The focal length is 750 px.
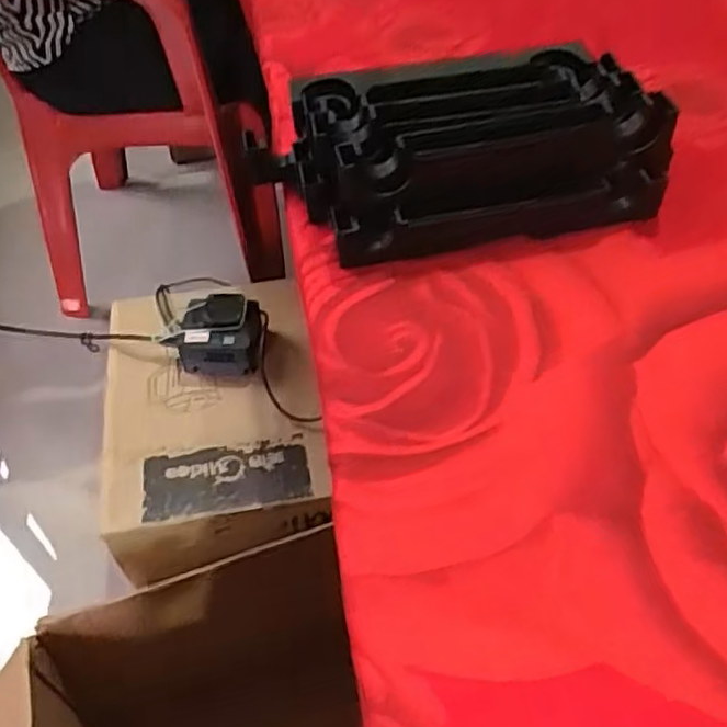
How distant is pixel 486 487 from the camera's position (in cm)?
34.6

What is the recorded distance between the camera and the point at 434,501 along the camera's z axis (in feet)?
1.127

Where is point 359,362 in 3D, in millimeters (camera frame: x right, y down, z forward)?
(-2, -1, 403)

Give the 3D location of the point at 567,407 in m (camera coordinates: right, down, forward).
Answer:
(0.102, 0.022, 0.372)

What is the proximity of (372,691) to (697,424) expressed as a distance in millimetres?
201

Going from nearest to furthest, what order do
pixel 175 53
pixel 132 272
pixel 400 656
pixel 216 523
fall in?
pixel 400 656
pixel 216 523
pixel 175 53
pixel 132 272

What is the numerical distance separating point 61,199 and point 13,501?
71.5cm

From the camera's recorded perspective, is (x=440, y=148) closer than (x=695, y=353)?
No

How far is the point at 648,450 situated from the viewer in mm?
354

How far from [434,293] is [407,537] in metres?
0.157

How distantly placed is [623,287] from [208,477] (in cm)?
46.0

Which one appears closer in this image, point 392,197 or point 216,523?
point 392,197

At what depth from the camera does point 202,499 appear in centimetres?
71.2

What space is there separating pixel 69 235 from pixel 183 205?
329 mm

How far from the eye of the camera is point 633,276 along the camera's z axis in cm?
43.3

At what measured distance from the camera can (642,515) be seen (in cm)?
33.2

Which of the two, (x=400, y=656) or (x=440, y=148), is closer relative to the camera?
(x=400, y=656)

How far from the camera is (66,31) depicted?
2.863 feet

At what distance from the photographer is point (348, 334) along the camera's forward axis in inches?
16.32

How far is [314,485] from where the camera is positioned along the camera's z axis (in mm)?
720

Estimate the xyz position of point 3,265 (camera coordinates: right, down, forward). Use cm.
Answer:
(-61.1, -16.6, 127.2)

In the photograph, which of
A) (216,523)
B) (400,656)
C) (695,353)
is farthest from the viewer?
(216,523)

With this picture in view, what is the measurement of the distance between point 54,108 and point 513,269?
77.6cm
